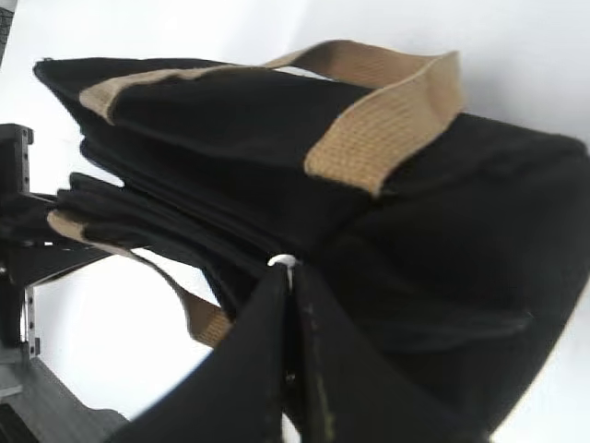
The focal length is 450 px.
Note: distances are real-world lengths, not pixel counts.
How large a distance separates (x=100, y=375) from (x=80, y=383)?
3.9cm

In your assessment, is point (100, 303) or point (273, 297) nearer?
point (273, 297)

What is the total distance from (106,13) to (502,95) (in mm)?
428

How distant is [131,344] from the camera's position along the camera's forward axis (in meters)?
0.448

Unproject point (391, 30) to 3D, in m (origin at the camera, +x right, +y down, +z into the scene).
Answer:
(0.063, -0.116, 0.305)

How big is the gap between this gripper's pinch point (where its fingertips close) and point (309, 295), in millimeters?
24

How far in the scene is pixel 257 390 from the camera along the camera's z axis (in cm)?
6.7

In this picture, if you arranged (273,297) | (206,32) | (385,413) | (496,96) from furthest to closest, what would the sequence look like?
(206,32), (496,96), (273,297), (385,413)

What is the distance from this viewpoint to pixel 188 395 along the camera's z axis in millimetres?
66

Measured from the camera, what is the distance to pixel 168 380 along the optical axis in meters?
0.415

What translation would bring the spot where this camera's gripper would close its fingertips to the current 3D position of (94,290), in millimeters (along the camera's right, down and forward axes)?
(-216, 66, 367)

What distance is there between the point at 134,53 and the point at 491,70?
13.93 inches

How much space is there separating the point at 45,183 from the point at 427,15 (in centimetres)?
48.1

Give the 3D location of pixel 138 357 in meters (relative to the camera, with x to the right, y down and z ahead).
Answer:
(-0.153, 0.148, 0.440)

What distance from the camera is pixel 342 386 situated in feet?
0.223

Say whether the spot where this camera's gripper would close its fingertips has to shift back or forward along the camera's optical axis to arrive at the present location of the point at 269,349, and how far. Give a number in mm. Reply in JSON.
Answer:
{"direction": "back", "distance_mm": 42}

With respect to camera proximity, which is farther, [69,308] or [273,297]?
[69,308]

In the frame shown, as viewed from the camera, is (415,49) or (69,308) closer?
(415,49)

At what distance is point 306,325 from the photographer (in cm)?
8.9

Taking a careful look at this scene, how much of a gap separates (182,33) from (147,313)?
26.7 centimetres

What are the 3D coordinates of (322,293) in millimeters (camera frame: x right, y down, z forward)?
(6, 20, 100)

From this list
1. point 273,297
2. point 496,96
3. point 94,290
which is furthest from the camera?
point 94,290

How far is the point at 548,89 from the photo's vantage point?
24.9 cm

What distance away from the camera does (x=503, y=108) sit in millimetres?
261

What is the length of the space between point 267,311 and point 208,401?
3.0cm

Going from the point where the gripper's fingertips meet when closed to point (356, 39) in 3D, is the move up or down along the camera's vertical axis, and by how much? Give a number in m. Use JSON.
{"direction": "up", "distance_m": 0.142}

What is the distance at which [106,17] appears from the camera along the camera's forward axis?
0.498m
